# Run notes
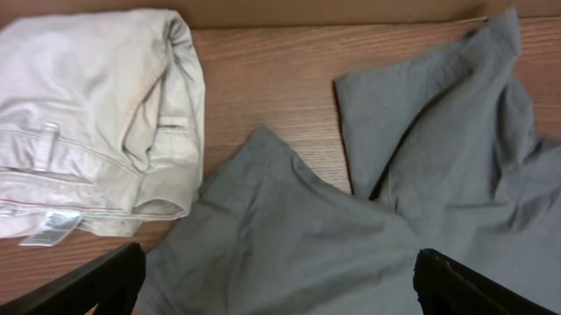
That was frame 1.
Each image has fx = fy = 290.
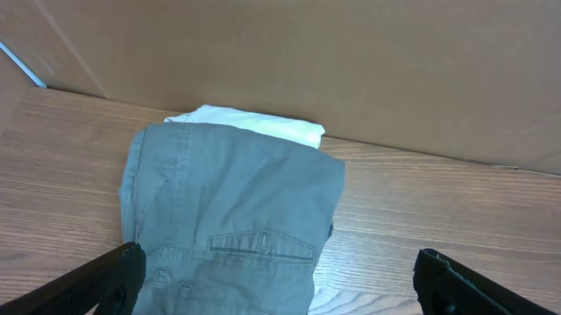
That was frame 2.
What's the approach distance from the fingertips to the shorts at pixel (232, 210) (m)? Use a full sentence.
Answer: Only counting the approach direction, the shorts at pixel (232, 210) is forward of the fingertip plane by 0.21 m.
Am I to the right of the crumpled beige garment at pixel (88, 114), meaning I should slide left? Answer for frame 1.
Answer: yes
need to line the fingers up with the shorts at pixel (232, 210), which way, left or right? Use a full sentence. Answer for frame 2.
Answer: The shorts at pixel (232, 210) is positioned to the gripper's left.
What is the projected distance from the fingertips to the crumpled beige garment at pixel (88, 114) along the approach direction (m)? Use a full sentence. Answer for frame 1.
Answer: Measured along the approach axis, the fingertips are short of the crumpled beige garment at pixel (88, 114) by 0.25 m.
